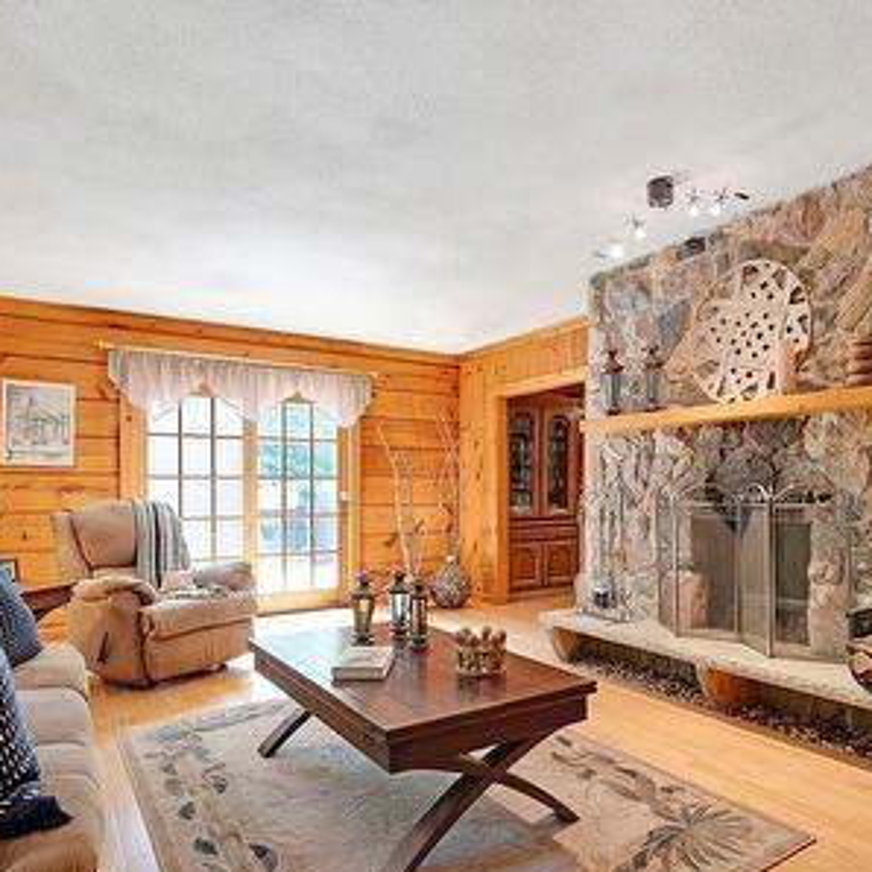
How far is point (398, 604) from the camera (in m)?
2.81
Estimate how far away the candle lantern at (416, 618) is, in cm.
277.0
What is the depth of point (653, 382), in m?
3.88
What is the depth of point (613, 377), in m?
4.07
